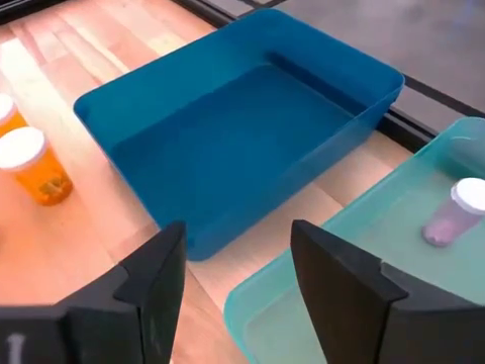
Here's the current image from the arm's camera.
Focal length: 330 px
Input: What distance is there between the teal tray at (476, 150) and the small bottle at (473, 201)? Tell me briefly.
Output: That's roughly 7.7 cm.
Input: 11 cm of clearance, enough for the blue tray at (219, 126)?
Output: No.
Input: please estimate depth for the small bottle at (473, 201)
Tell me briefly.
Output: The small bottle at (473, 201) sits about 22.0 cm away.
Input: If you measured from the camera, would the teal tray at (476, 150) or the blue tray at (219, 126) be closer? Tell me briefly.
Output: The closer one is the teal tray.
